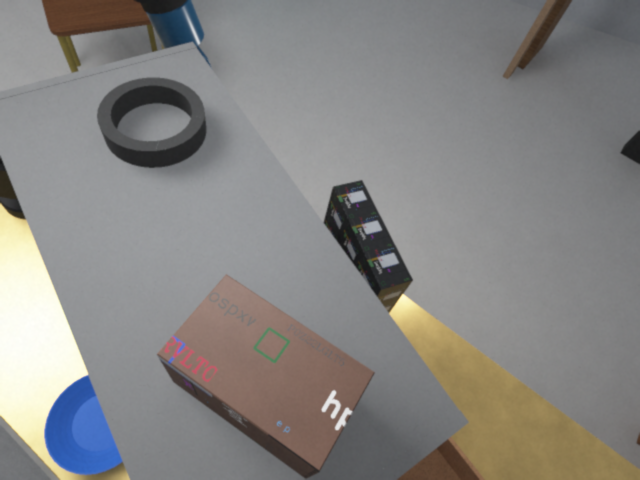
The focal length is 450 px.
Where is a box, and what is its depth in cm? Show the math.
Location: (266, 375)
Opposite edges: (185, 322), (343, 427)
Size in pixels = √((343 - 185)² + (427 - 322)²) = 190 px
Real size ≈ 11.8 cm
Depth = focal length · real size / size in pixels = 450 · 11.8 / 190 = 27.9 cm
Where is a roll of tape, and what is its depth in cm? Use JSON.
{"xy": [145, 96], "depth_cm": 46.8}
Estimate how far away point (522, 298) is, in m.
1.905
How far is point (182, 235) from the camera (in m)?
0.403
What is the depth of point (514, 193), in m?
2.204
